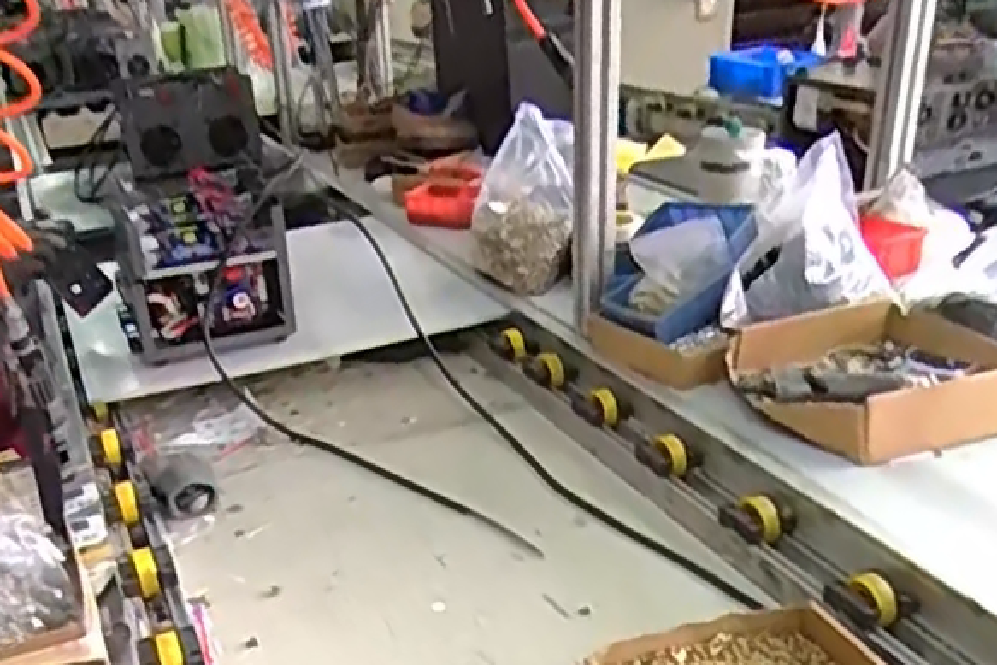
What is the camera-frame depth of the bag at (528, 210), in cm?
149.5
